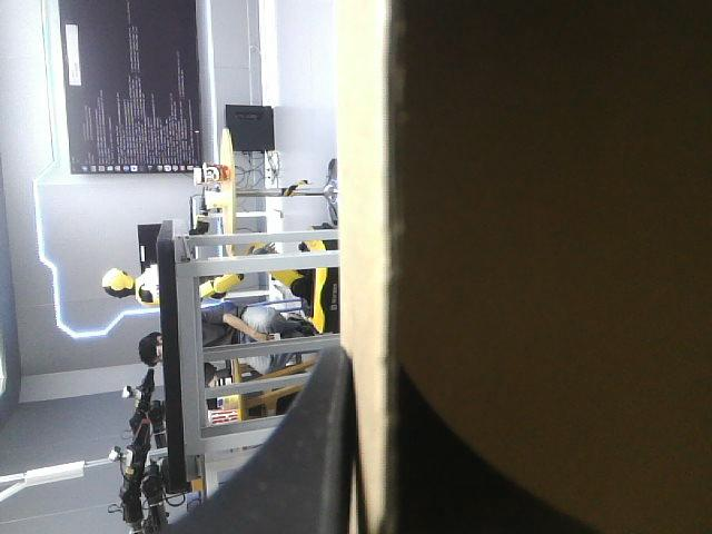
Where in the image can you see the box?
(534, 166)

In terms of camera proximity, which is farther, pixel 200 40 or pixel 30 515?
pixel 200 40

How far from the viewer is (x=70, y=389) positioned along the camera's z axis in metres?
4.77

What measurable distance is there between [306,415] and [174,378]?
65.40 inches

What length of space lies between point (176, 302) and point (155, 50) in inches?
159.17

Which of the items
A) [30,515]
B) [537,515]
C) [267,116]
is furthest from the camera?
[267,116]

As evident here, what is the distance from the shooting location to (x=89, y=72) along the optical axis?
4783 mm

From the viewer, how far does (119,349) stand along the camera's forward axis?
4.88 meters

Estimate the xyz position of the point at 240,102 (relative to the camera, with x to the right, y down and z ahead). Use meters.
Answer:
(-1.027, -1.266, 5.106)

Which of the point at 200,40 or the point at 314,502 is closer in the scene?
the point at 314,502

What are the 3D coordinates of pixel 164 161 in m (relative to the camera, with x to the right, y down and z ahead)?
(-1.686, -0.698, 4.964)

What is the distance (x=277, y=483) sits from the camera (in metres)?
0.07

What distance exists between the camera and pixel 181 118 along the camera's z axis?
5000mm

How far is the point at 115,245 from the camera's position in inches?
191.09

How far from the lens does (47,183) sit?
4.70 meters

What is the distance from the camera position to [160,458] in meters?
2.00

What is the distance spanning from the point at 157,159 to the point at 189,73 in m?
0.83
